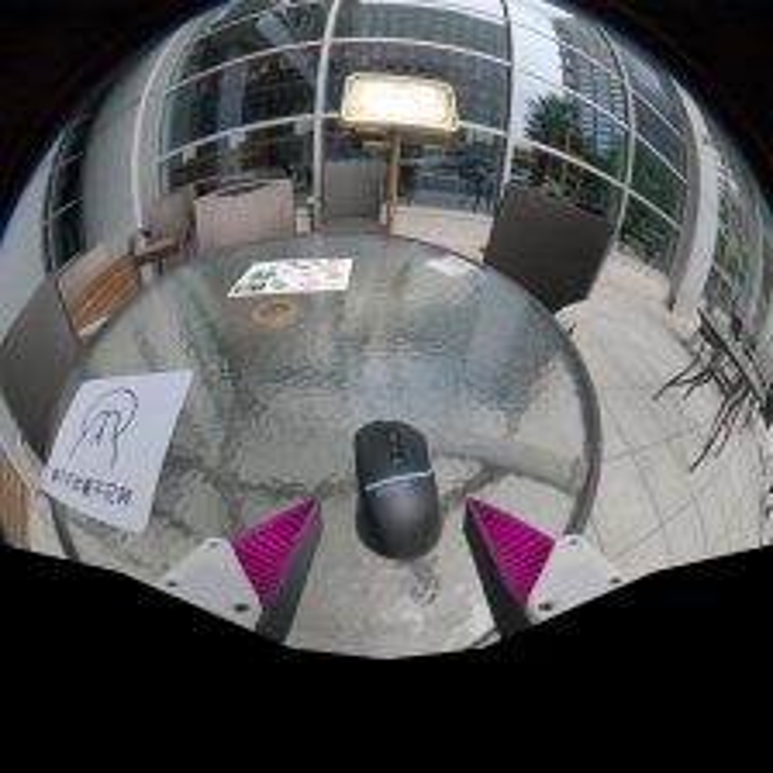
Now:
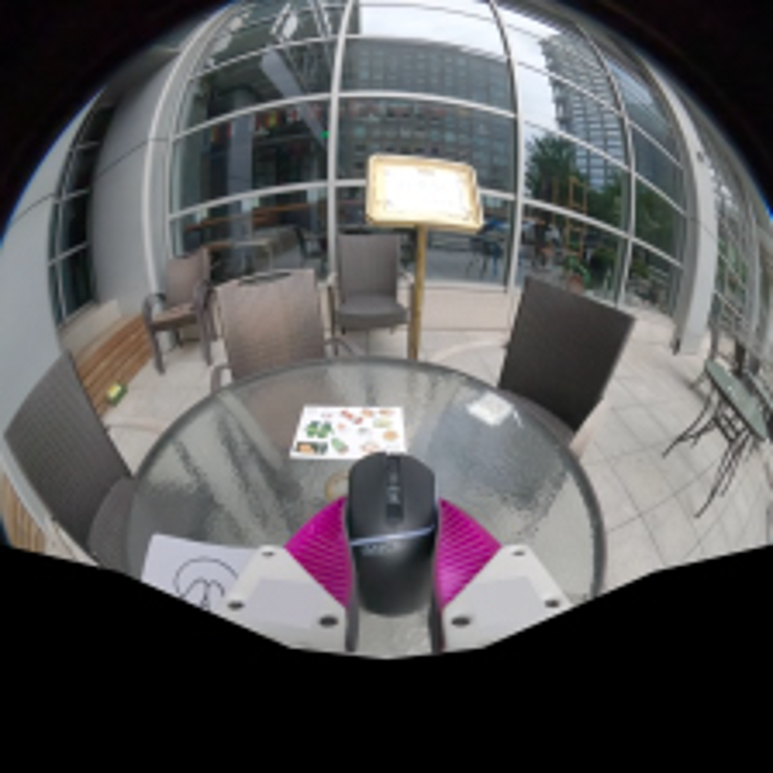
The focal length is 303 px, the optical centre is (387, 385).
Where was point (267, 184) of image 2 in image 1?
[255, 120]
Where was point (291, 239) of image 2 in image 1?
[277, 170]
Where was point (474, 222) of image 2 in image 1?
[450, 126]
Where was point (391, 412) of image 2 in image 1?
[340, 262]
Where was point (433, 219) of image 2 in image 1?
[407, 123]
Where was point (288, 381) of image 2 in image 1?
[244, 251]
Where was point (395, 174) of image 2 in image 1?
[372, 88]
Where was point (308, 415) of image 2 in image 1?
[255, 269]
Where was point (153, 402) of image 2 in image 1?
hidden
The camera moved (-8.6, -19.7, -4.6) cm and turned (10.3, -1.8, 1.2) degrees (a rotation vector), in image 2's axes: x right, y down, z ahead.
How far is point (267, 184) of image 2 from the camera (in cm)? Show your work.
In image 1: (255, 120)
Lens distortion: too large to triangulate
Depth ≈ 228.6 cm
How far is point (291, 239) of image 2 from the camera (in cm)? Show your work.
In image 1: (277, 170)
Lens distortion: too large to triangulate
Depth ≈ 272.0 cm
